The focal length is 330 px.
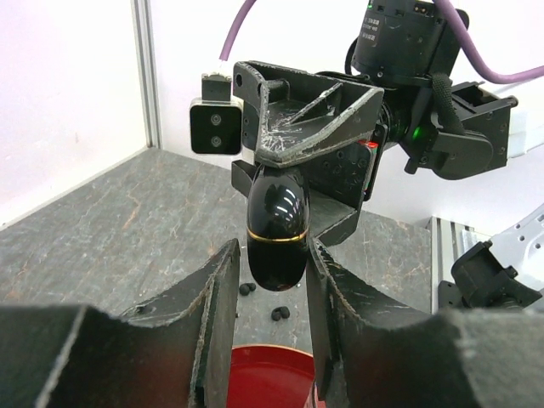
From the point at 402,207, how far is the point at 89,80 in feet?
2.369

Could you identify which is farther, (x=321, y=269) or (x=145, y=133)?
(x=145, y=133)

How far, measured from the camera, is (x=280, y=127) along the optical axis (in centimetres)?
15.1

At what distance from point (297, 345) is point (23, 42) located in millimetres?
643

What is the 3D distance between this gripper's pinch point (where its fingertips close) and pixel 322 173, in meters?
0.078

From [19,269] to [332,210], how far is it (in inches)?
20.73

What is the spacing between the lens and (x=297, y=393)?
15.38 inches

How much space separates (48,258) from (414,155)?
549 millimetres

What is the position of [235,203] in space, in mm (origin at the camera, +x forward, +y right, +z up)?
(698, -88, 3)

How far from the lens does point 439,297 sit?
0.535 metres

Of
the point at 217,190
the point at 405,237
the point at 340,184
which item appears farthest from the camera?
the point at 217,190

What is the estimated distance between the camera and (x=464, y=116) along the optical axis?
0.846ft

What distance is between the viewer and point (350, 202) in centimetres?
20.4

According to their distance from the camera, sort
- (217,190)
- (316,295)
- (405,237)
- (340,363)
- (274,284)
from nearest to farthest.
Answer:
(340,363), (316,295), (274,284), (405,237), (217,190)

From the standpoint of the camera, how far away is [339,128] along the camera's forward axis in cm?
14.9

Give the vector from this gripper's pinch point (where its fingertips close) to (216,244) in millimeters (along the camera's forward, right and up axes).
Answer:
(441, -106, -51)

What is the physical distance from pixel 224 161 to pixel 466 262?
58.2 centimetres

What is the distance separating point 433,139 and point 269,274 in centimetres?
19.3

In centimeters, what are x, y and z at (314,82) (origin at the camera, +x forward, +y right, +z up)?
(18.8, 2.1, 6.9)

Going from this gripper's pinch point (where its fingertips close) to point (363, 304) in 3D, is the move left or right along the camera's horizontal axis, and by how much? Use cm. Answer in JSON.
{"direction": "right", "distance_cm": 2.2}

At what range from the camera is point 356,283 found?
3.80 inches

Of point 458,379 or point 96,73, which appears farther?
point 96,73

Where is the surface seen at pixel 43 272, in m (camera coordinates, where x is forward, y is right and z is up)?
(0.496, -0.352, -0.101)

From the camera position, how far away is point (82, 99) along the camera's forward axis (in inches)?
26.40

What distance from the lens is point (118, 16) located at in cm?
69.0

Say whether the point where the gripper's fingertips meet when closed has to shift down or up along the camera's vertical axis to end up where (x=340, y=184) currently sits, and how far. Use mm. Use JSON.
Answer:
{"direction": "up", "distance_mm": 32}
